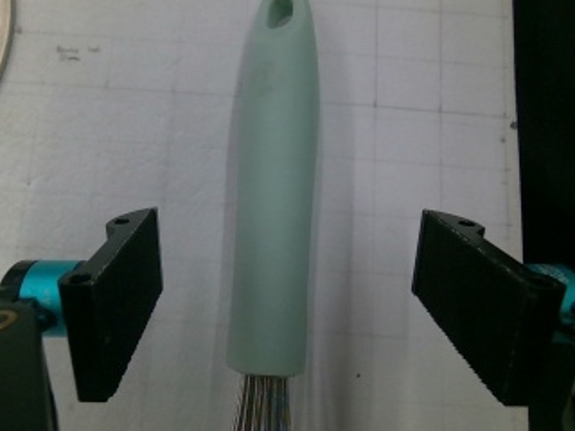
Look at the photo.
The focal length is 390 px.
The distance from the camera to the surface at (248, 313) is 10 cm.
Looking at the surface at (559, 403) and the surface at (58, 43), the one further back is the surface at (58, 43).
The depth of the surface at (509, 63) is 15 cm.
The surface at (482, 302) lies at roughly 8 cm from the camera.
The range from the camera to the surface at (20, 38) is 13 cm.
The surface at (489, 297) appears at a camera distance of 8 cm.
